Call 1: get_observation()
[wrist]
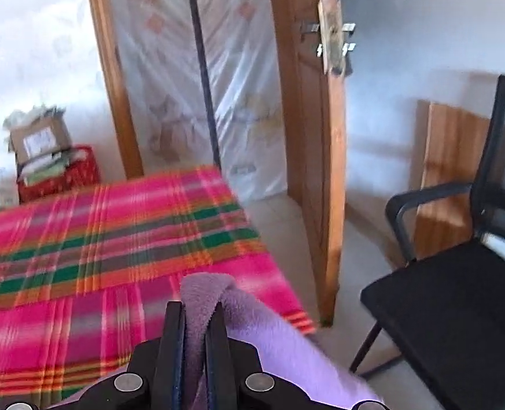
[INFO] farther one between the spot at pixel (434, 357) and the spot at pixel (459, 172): the spot at pixel (459, 172)
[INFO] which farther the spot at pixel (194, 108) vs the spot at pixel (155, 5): the spot at pixel (194, 108)
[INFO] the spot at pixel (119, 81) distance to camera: 1.30 meters
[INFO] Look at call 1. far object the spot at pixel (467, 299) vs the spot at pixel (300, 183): the spot at pixel (300, 183)
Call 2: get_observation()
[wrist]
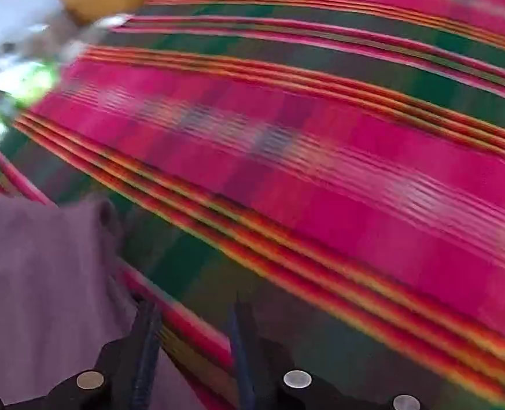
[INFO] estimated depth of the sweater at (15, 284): 0.21 meters
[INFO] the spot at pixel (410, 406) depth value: 0.07 meters
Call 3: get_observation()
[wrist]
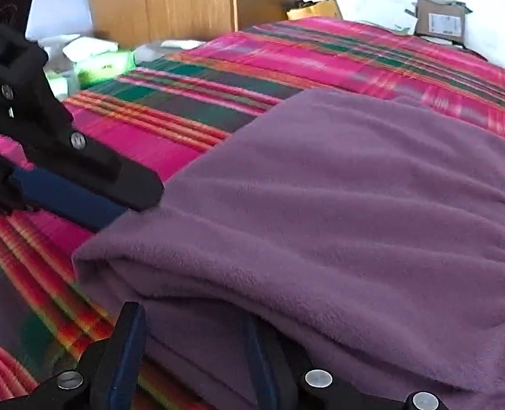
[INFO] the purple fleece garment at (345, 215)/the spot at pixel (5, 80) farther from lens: the purple fleece garment at (345, 215)
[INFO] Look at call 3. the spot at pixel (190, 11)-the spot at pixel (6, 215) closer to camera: the spot at pixel (6, 215)
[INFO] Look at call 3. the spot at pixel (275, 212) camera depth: 0.15 meters
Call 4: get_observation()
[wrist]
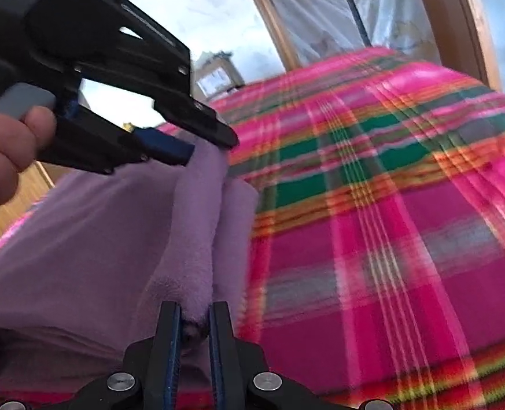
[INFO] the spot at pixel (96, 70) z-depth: 0.17 meters
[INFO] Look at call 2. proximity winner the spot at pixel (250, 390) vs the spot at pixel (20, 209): the spot at pixel (250, 390)
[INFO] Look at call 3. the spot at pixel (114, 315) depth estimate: 0.13 meters
